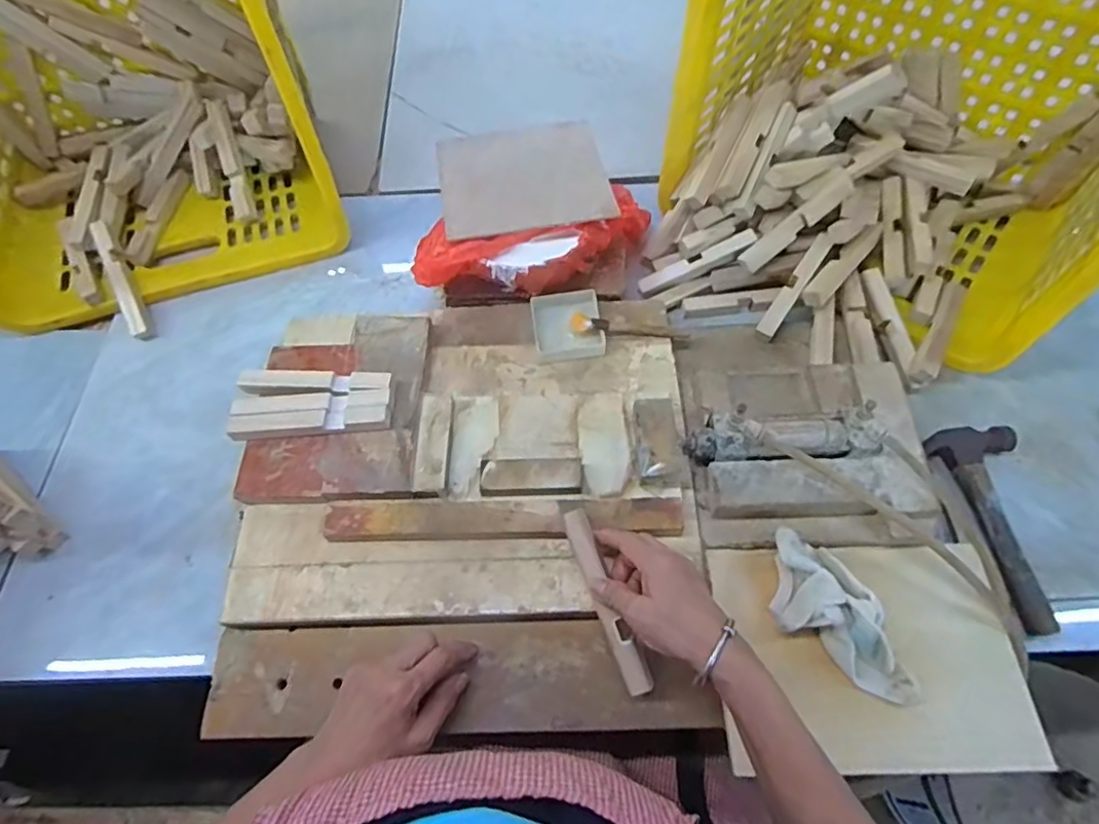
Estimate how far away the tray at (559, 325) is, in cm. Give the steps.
Edge pixels: (535, 345), (605, 335)
True span ~ 7.5 cm
Apparent span = sqrt((605 - 535)**2 + (345 - 335)**2) = 71 px
Focal length ~ 600 px
Depth = focal length * true span / apparent span = 600 * 7.5 / 71 = 63.4 cm
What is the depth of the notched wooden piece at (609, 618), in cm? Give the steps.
Edge pixels: (570, 511), (644, 694)
True span ~ 16.1 cm
Apparent span = sqrt((644 - 570)**2 + (694 - 511)**2) = 197 px
Depth = focal length * true span / apparent span = 600 * 16.1 / 197 = 49.0 cm
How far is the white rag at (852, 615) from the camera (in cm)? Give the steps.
Edge pixels: (779, 527), (915, 700)
True span ~ 17.9 cm
Apparent span = sqrt((915 - 779)**2 + (700 - 527)**2) = 220 px
Depth = focal length * true span / apparent span = 600 * 17.9 / 220 = 48.8 cm
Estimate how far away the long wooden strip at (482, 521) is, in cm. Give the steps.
Edge pixels: (323, 521), (684, 517)
True span ~ 31.6 cm
Apparent span = sqrt((684 - 323)**2 + (521 - 517)**2) = 361 px
Depth = focal length * true span / apparent span = 600 * 31.6 / 361 = 52.5 cm
